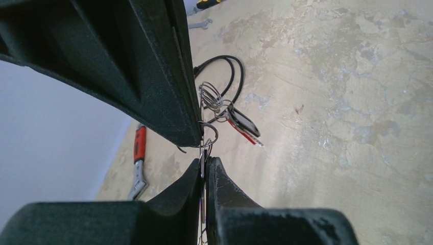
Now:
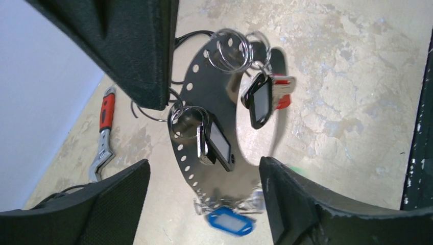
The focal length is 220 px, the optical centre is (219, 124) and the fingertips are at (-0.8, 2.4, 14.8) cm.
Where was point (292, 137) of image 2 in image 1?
[320, 148]
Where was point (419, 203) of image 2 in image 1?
out of view
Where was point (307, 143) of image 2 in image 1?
[337, 153]
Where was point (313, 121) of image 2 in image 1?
[341, 129]
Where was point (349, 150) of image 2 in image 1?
[387, 157]
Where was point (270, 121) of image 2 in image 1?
[294, 134]
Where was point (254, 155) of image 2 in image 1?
[281, 172]
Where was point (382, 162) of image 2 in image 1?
[430, 167]
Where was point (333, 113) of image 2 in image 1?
[362, 117]
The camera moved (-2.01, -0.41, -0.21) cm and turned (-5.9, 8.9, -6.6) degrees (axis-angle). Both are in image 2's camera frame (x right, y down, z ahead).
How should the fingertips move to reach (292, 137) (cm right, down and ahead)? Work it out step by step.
Match in image 1: (320, 148)
Lens distortion: small
Corrected for the turn = (320, 148) rotated by (5.9, -8.9, 6.6) degrees = (279, 133)
Parallax in x = 279 - 292 = -13 px
Pixels from centre = 279 - 219 = 60 px
Depth = (focal length * move right - pixels from centre * move ahead) / parallax = (220 * (-2.01) - 60 * (-0.21)) / (-13) = (-442.2 - (-12.6)) / (-13) = -429.6 / (-13) = 33.0 cm
Right of the camera = (x - centre x) * depth / focal length = (292 - 219) * 33.0 / 220 = 10.9 cm
Down from the camera = (y - centre y) * depth / focal length = (137 - 124) * 33.0 / 220 = 1.9 cm
From the fingertips = (right, down, depth) - fingertips = (10.9, 1.9, 33.0) - (-0.8, 2.4, 14.8) = (11.7, -0.5, 18.2) cm
Between the fingers? no
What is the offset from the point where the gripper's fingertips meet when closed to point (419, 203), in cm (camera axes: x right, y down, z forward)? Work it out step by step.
Match in image 1: out of view, so can't triangulate
Depth by eye: about 23.1 cm
Right of the camera: about 21.2 cm
Down from the camera: about 8.5 cm
From the fingertips = (right, down, depth) - fingertips = (21.2, 8.5, 23.1) - (-0.8, 2.4, 14.8) = (22.0, 6.1, 8.3) cm
Between the fingers? no
